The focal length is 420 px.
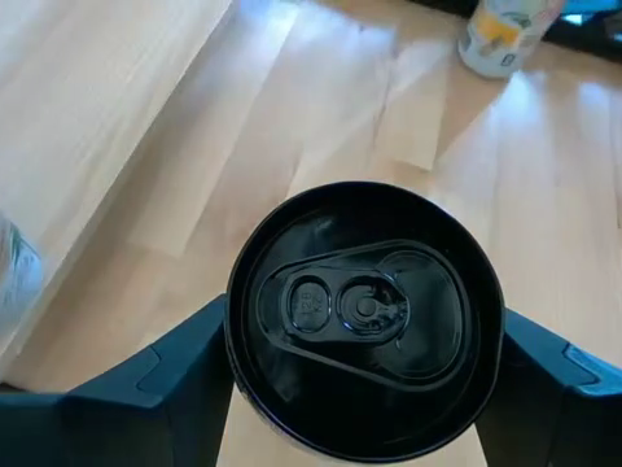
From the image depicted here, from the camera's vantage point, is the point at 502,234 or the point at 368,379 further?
the point at 502,234

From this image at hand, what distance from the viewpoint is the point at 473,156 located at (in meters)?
0.32

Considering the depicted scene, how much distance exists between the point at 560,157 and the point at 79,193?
0.34 metres

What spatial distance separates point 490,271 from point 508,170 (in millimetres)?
266

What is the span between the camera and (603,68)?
0.39 metres

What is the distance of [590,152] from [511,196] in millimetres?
91

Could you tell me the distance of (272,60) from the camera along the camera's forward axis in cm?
33.9

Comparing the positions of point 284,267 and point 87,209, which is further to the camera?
point 87,209

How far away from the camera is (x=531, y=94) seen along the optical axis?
1.190 ft

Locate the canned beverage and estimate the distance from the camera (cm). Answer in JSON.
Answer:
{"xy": [362, 324], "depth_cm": 8.3}

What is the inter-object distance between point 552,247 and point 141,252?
0.27 meters

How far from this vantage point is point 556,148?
1.107ft

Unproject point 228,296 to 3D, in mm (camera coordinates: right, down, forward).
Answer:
(-16, 12, 82)

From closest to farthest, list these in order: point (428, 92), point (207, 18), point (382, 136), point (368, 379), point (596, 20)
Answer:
point (368, 379), point (207, 18), point (382, 136), point (428, 92), point (596, 20)

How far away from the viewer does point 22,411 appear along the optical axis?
0.111 feet

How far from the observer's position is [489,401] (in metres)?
0.08

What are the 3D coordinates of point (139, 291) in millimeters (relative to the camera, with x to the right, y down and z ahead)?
(-100, 34, 239)

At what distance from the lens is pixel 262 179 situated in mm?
286

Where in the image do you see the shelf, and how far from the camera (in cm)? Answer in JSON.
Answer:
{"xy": [57, 117], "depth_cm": 23.2}
